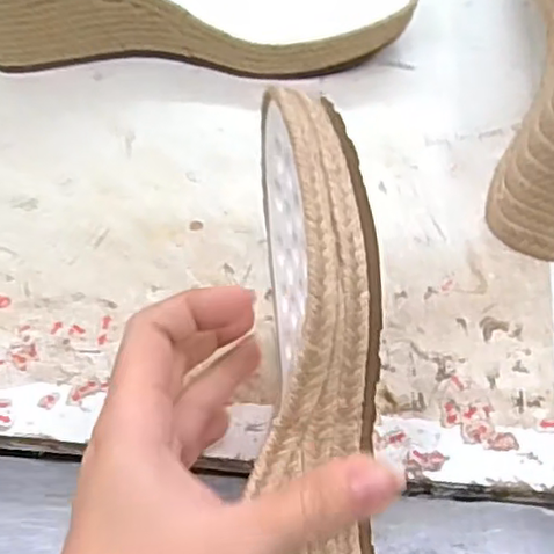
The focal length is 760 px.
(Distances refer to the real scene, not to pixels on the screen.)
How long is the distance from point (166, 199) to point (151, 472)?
0.203 meters

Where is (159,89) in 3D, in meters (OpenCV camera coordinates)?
(-0.067, -0.104, 0.452)

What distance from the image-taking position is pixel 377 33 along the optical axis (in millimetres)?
439

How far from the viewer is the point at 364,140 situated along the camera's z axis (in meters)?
0.422

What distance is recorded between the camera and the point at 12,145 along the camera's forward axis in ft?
1.394

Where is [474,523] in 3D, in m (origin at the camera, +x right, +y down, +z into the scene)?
(0.083, 0.103, 0.311)

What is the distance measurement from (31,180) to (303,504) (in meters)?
0.262

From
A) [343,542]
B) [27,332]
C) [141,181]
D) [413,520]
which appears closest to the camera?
[343,542]

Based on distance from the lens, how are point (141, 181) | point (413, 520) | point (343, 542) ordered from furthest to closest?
point (141, 181)
point (413, 520)
point (343, 542)

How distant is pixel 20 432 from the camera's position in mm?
320

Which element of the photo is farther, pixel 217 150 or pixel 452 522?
pixel 217 150

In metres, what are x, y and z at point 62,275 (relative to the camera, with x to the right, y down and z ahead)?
(-0.104, 0.000, 0.372)

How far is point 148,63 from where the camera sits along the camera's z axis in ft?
1.524

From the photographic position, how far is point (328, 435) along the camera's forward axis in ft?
0.860

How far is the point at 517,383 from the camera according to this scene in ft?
1.102

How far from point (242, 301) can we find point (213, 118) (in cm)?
19.0

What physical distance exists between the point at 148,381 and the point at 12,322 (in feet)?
0.465

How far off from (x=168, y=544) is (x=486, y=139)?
296 mm

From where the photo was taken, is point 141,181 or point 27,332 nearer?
point 27,332

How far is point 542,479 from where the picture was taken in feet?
1.015

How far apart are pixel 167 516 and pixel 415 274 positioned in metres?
0.196

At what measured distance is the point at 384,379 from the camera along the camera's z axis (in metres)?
0.335

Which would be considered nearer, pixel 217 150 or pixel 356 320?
pixel 356 320
